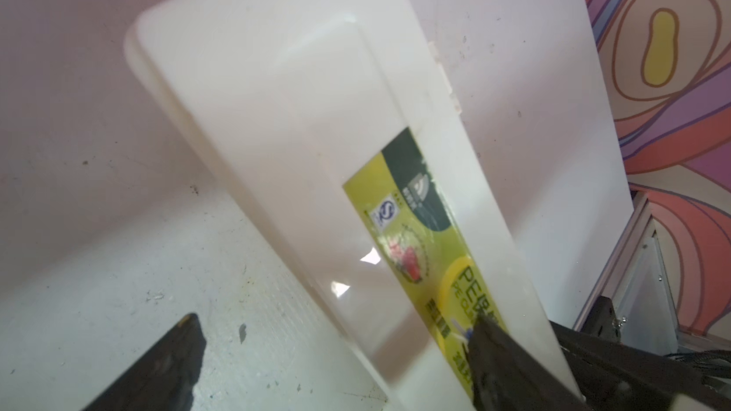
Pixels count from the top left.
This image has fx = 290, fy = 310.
Input: What's the z-distance of the yellow label near (405,216) from the camera, in centimetres?
Output: 9.8 centimetres
Input: How far do you have to raise or lower the gripper, in its own frame, to point straight at the yellow label near (405,216), in centimetres?
Output: 3.0 centimetres up
Input: The yellow label near (405,216) is on the left or the right of the end effector?
Output: right
